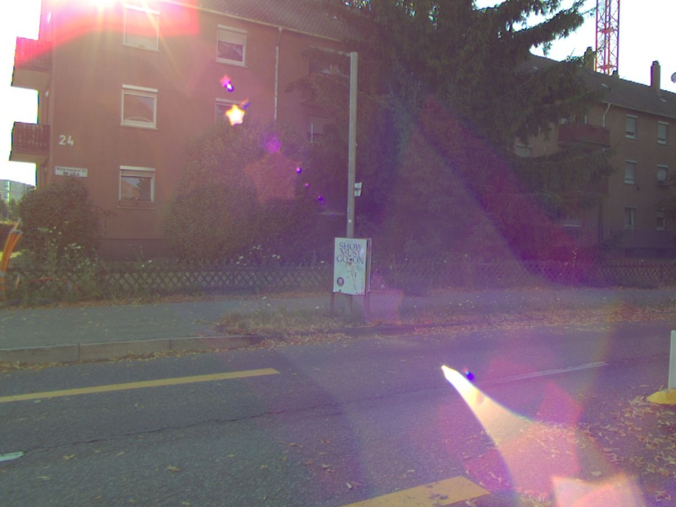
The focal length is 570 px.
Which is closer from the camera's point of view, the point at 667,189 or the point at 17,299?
the point at 17,299

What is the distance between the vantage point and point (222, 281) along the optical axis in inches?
500

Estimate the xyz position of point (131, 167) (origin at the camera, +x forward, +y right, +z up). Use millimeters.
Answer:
(20383, -7424, 2974)

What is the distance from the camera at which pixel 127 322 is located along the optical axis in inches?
309

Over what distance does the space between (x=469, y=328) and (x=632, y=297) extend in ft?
19.8

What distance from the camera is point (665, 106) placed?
1520 inches

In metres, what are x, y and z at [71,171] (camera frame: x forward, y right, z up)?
(19.25, -9.01, 2.67)

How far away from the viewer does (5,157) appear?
71.9 feet

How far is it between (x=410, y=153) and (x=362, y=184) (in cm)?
181

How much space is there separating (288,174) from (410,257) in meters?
4.80

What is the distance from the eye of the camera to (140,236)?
67.7 ft

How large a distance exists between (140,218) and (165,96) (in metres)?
4.38

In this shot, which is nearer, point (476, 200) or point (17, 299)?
point (17, 299)

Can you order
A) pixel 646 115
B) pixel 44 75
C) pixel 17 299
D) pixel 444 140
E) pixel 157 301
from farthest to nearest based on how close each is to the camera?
pixel 646 115
pixel 44 75
pixel 444 140
pixel 157 301
pixel 17 299

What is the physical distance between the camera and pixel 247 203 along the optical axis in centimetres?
1655

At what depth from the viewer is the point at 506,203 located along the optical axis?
15.3m

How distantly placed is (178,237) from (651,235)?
3235 centimetres

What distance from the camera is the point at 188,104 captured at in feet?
69.4

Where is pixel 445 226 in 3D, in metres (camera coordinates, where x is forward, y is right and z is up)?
(16.57, 3.14, 0.78)

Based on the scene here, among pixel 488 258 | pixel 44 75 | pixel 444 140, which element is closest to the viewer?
pixel 488 258

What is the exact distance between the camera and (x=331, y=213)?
24.6 metres

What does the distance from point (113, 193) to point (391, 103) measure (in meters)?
10.1

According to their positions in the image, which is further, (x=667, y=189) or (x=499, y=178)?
(x=667, y=189)
